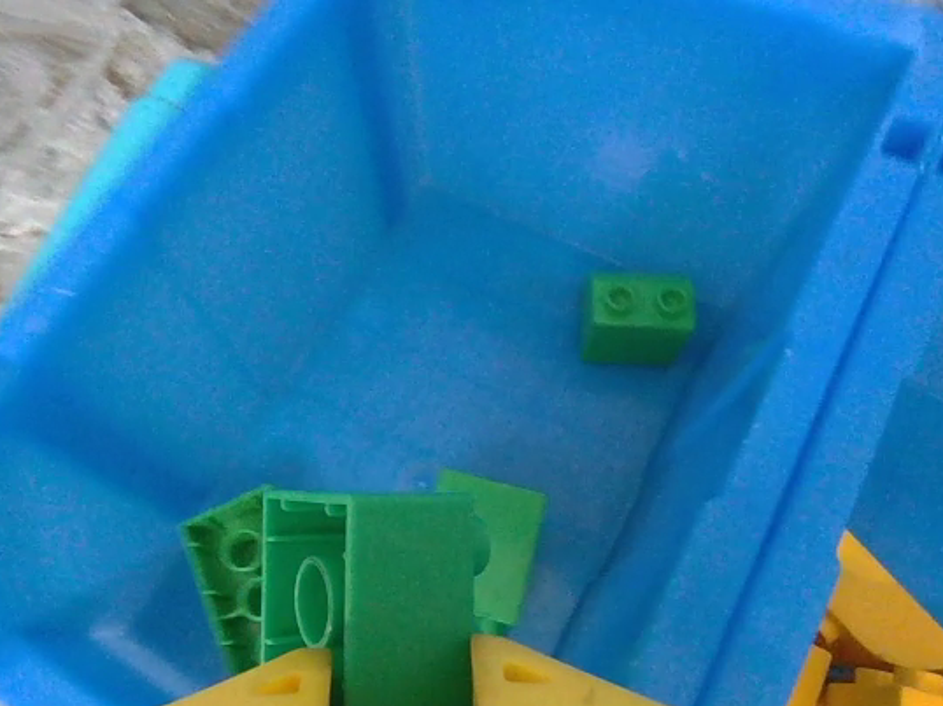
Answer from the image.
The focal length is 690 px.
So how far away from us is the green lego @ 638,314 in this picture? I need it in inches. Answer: 8.6
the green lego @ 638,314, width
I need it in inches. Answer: 1.3
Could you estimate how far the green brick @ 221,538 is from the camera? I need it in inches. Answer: 8.5
